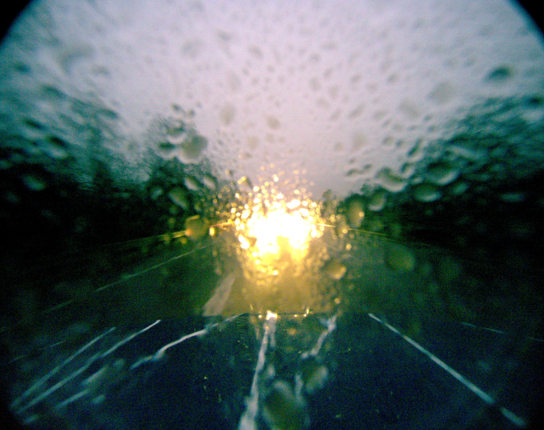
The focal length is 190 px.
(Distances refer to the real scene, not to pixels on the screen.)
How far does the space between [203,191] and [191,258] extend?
63442 mm

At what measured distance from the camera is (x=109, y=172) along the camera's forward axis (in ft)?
71.2

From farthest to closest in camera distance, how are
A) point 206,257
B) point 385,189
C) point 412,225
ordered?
point 385,189 > point 412,225 > point 206,257

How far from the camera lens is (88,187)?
35.3 metres

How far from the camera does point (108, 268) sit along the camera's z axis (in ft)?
22.5

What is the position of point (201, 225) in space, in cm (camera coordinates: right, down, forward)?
(-1128, 137, 3015)

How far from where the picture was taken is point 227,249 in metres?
9.64

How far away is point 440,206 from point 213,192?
61085 mm

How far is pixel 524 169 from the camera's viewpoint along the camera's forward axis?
23791mm

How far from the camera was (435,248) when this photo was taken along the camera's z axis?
8.43 m

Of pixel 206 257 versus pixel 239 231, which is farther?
pixel 239 231

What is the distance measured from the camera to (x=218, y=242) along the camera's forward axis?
39.9ft

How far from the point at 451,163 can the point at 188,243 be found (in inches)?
1481

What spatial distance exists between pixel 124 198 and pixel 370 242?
1777 inches

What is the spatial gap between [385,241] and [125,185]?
8080cm

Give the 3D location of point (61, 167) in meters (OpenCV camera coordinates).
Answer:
(-35.25, -8.28, 31.80)

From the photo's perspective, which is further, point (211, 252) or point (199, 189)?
point (199, 189)

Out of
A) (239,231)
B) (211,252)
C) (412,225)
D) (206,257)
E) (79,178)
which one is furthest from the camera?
(79,178)

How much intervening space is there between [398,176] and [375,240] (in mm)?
4445

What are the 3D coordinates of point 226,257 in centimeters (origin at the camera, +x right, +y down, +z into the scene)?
(-192, 166, 790)

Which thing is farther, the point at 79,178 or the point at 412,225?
the point at 79,178

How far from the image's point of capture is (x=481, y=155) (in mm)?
25200

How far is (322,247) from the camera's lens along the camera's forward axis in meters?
9.56
